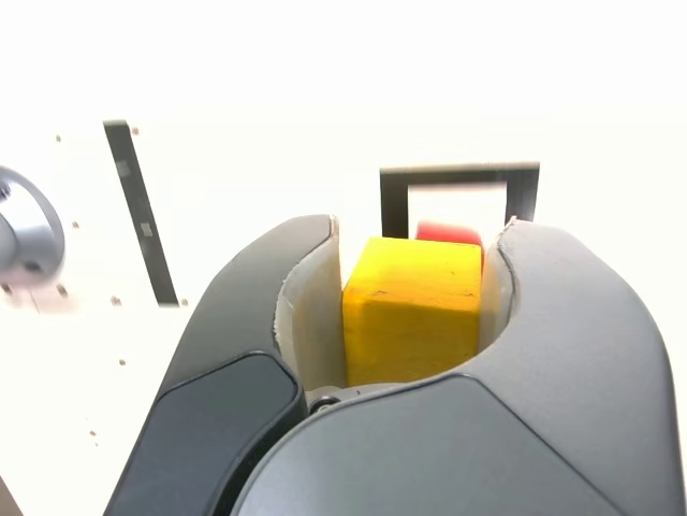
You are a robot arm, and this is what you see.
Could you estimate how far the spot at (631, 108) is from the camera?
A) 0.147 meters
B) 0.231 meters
B
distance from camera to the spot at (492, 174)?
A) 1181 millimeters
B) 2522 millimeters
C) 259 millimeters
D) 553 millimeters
C
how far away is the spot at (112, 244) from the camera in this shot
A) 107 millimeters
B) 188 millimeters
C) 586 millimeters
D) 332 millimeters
D
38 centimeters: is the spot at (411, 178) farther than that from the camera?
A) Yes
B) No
B
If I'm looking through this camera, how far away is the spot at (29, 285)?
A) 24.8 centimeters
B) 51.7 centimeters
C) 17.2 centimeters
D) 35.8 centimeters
D
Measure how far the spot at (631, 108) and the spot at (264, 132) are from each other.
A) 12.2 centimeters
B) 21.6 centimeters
B
